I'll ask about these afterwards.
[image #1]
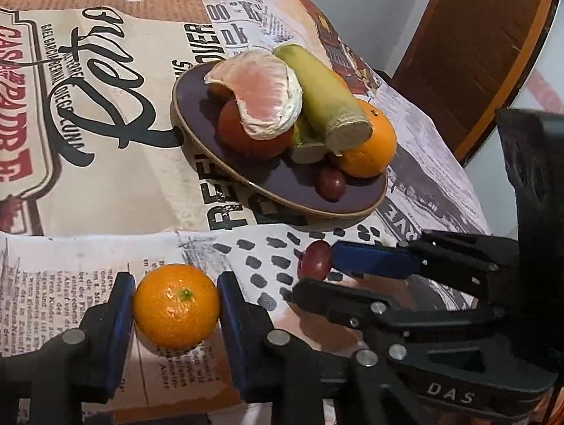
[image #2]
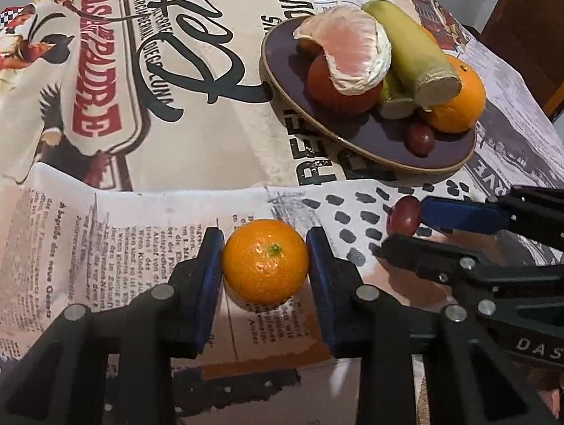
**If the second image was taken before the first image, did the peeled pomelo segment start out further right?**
yes

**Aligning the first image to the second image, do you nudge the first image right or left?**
right

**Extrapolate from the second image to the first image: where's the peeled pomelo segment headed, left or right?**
left

